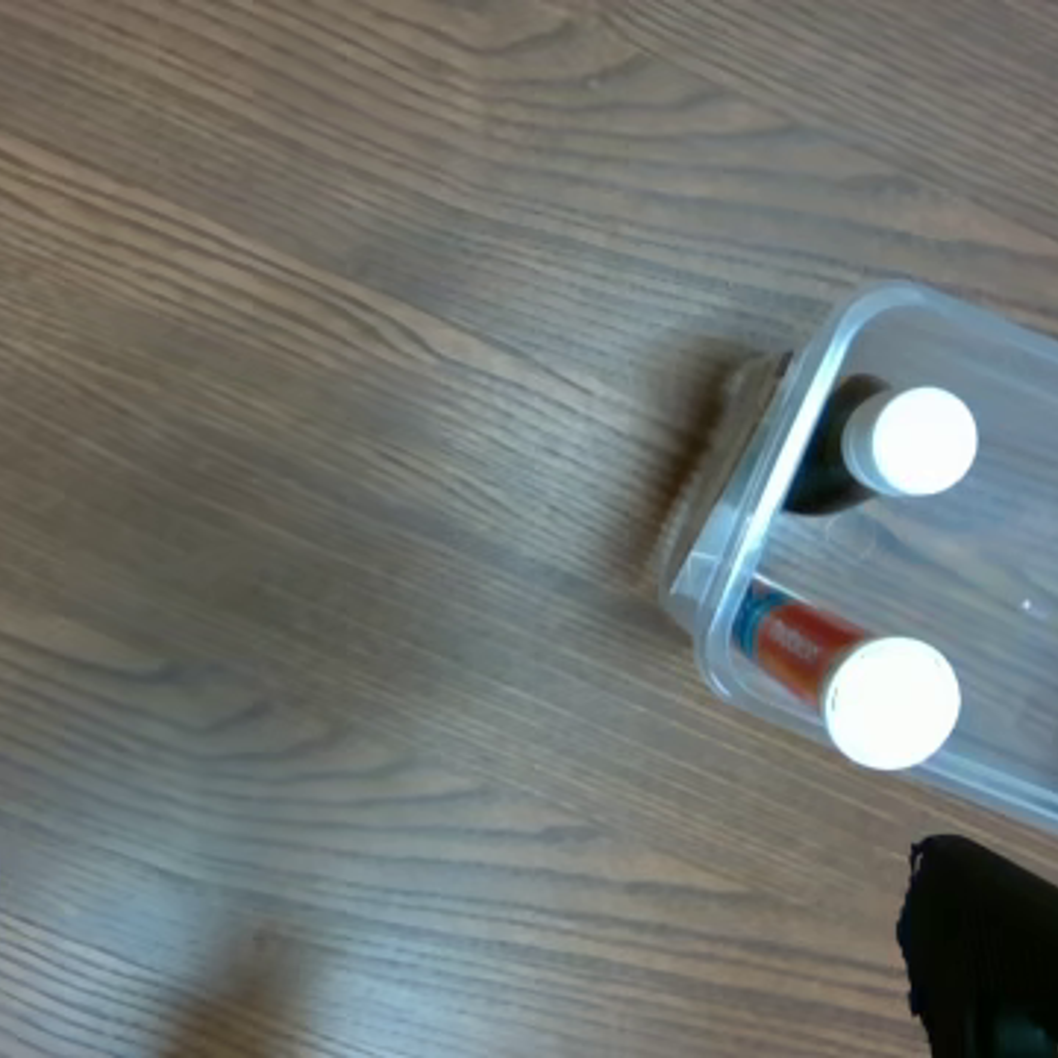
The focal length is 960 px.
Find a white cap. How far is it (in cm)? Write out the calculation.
Pixel: (906, 442)
Edges: (909, 389), (909, 495)
Size in the image = 495 - 389 = 106 px
Real size ~ 2.9 cm
Depth = focal length * real size / size in the image = 960 * 2.9 / 106 = 26.3 cm
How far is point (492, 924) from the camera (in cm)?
38.6
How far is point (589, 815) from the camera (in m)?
0.384
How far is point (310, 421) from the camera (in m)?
0.364
